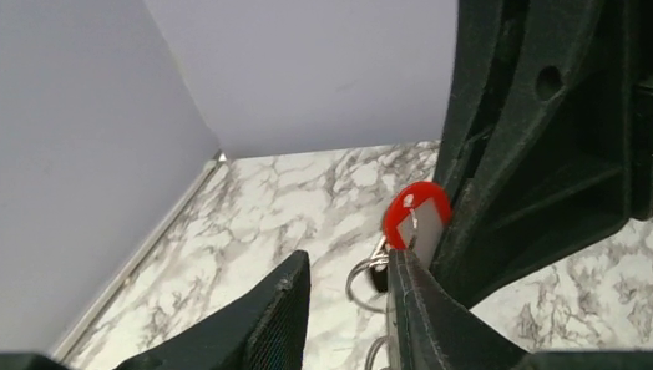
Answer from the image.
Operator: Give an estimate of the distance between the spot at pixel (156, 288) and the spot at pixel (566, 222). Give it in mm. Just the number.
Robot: 595
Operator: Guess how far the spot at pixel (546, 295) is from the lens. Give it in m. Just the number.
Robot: 0.474
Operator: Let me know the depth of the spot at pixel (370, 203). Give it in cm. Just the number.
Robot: 68.0
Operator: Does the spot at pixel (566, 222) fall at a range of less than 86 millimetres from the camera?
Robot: no
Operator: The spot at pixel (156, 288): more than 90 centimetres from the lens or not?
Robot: no
